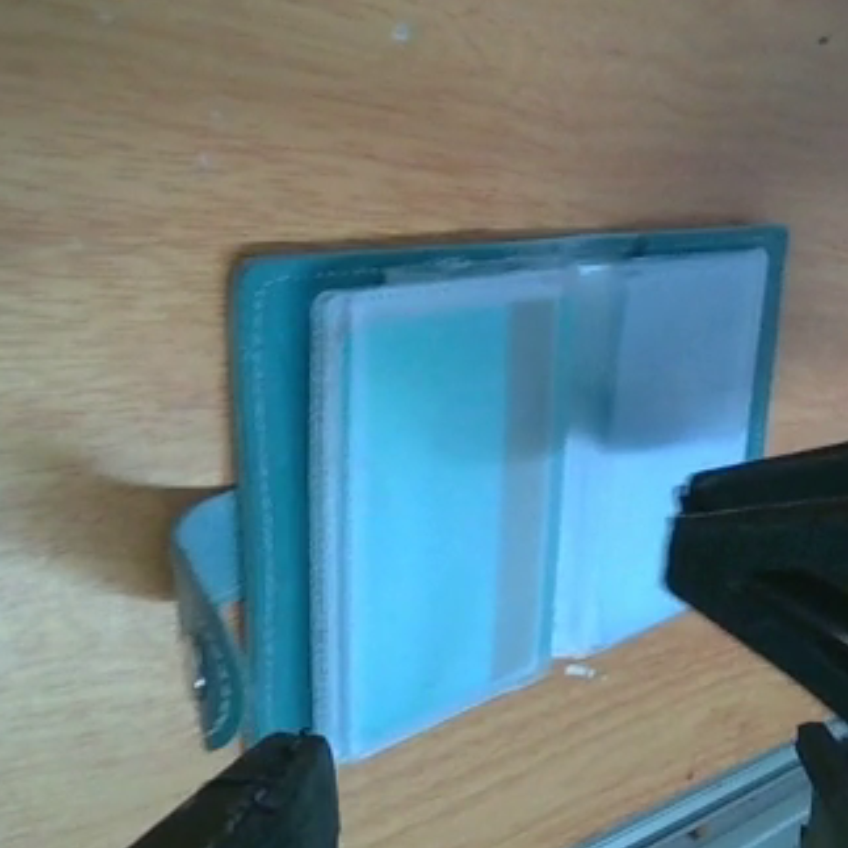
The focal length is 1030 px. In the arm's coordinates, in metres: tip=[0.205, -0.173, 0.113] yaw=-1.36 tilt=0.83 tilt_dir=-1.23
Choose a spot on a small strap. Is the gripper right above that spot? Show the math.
Small strap: pixel (206, 536)
Spot straight below the gripper: (86, 479)
Offset right in the image ≈ 0.016 m
Offset up in the image ≈ -0.015 m
Image right, in the arm's axes = (cos(yaw), sin(yaw)) = (cos(-1.36), sin(-1.36)) = (0.209, -0.978)
Image up, in the arm's axes = (-sin(yaw), cos(yaw)) = (0.978, 0.209)
Move = offset right × image right + offset up × image up = 0.016 × (0.209, -0.978) + (-0.015) × (0.978, 0.209) = (-0.011, -0.019) m
Goal = tip + move = (0.205, -0.173) + (-0.011, -0.019) = (0.194, -0.192) m
Length of the move = √((-0.011)² + (-0.019)²) = 0.022 m
Lined up (within 0.02 m)? 0.022 ≥ 0.02, so no
